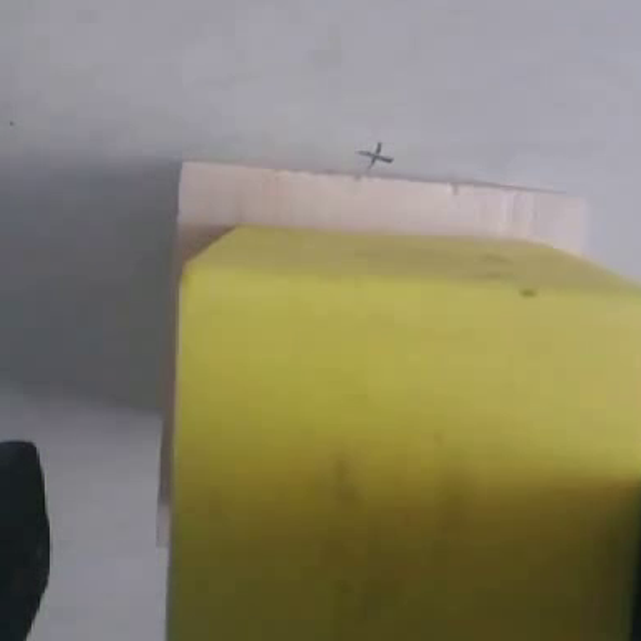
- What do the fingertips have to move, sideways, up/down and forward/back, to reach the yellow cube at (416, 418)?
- Right by 11 millimeters, then up by 22 millimeters, then back by 14 millimeters.
